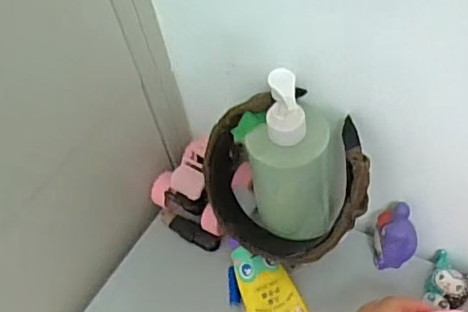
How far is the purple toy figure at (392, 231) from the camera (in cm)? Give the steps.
Edges: (396, 202), (396, 268)
True size ≈ 6.2 cm
Apparent size = 268 − 202 = 66 px
Focal length ≈ 560 px
Depth = focal length × true size / apparent size = 560 × 6.2 / 66 = 52.6 cm
